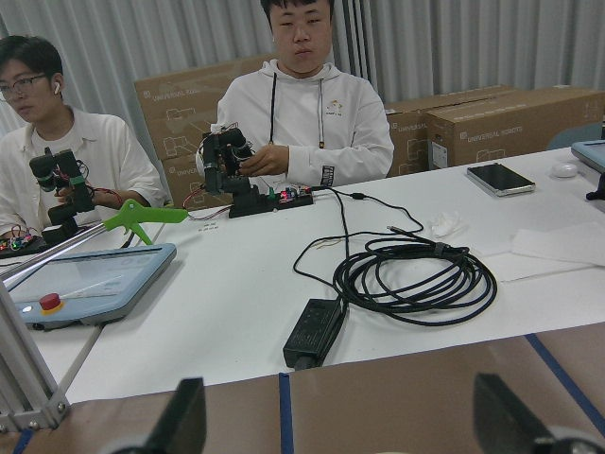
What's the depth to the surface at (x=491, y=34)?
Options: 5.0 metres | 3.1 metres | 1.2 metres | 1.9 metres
3.1 metres
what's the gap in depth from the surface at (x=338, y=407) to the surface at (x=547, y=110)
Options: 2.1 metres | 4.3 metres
2.1 metres
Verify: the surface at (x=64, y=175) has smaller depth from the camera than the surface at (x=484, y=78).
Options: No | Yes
Yes
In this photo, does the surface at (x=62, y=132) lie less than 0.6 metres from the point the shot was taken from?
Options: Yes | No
No
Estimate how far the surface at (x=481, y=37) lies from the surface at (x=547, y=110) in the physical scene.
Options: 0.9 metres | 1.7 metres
0.9 metres
